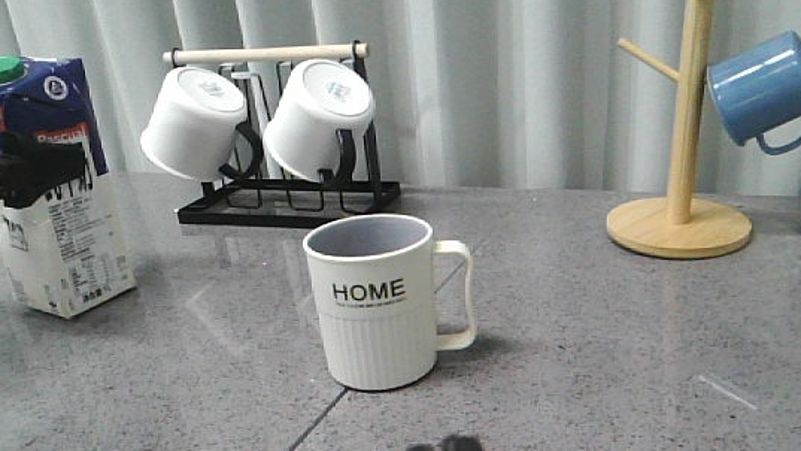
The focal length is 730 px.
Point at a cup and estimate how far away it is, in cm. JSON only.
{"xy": [370, 262], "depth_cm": 43.6}
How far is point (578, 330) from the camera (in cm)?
53.4
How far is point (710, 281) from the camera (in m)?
0.591
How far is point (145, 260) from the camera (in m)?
0.732
